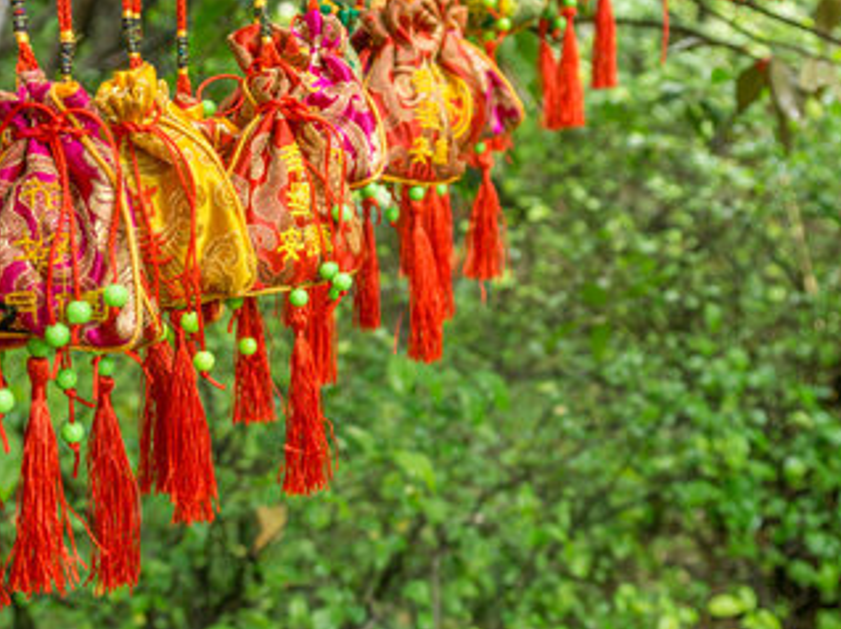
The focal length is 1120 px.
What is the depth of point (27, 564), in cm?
39.3
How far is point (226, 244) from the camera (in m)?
0.426
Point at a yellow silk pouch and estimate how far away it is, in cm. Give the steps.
Location: (178, 194)
Opposite edges: (128, 70), (220, 297)
Size in the image = √((220 − 128)² + (297 − 70)²) = 245 px
Real size ≈ 9.3 cm
Depth = focal length × real size / size in the image = 1120 × 9.3 / 245 = 42.5 cm
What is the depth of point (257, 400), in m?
0.513
